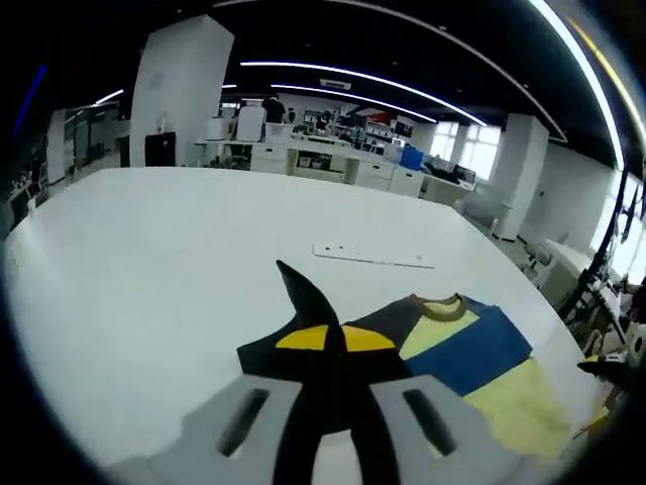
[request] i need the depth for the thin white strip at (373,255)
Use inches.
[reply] 18.7 in
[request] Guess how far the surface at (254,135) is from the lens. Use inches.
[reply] 78.6 in
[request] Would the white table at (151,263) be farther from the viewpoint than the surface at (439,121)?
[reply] no
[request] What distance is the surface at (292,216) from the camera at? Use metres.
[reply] 0.570 m
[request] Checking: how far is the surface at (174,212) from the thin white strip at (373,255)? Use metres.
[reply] 0.545 m
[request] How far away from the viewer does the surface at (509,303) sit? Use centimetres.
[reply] 38.1 cm
